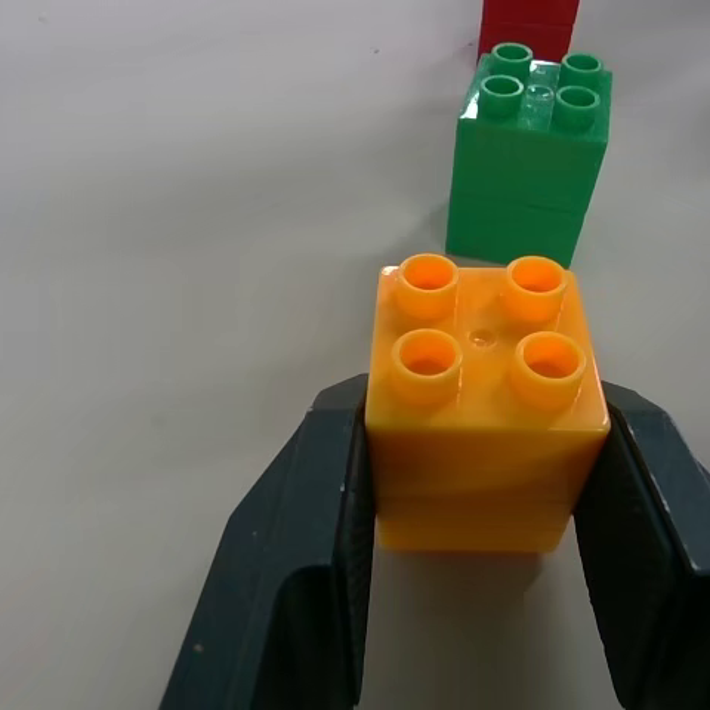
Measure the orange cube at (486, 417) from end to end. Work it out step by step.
Real span ≈ 4.5 cm
Opposite edges: (484, 549), (490, 268)
Apparent span = √((490 - 484)² + (549 - 268)²) = 281 px
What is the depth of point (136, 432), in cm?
11.2
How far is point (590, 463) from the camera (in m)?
0.079
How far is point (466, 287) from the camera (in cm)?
9.4
